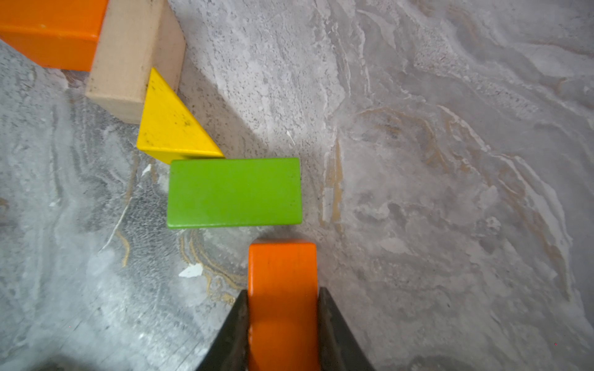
Operator: Is it the orange brick at (282, 270) or the spot at (100, 282) that's farther from the camera?
Robot: the spot at (100, 282)
Operator: Work out how far the green brick at (234, 193) is from the camera's viewpoint.
Robot: about 95 mm
Operator: how far is it the green brick at (234, 193) to the spot at (342, 157)
Robot: about 71 mm
Operator: What distance is there between the spot at (304, 47) and the orange brick at (282, 270)?
Robot: about 135 mm
Operator: What's the distance to the spot at (342, 157) from the camera position?
Robot: about 131 mm
Operator: Tell me the distance from the camera to the spot at (304, 47).
Robot: about 144 mm
Operator: Which is further off, the spot at (528, 347) or the spot at (290, 254)?
Robot: the spot at (528, 347)
Operator: I want to know how far the spot at (138, 358) is from the camera.
Robot: about 107 mm
